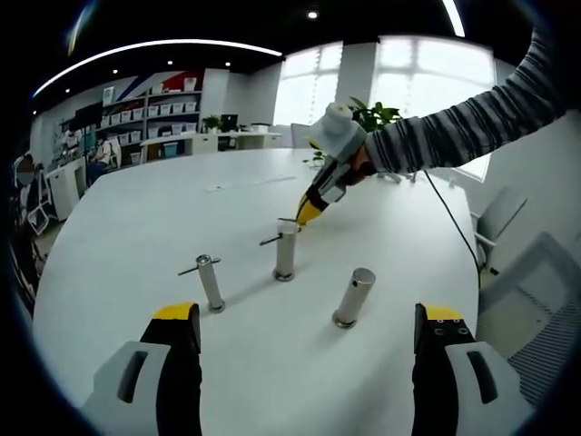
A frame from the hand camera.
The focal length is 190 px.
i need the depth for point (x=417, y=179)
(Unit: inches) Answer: It's 42.4 in away.
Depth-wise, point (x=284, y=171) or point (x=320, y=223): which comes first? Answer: Point (x=320, y=223) is nearer.
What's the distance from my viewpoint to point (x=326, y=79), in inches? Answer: About 109.1 in from the camera.
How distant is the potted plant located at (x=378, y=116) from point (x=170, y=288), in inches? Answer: It comes to 39.2 in.
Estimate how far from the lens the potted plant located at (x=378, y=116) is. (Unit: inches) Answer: It's roughly 30.9 in from the lens.
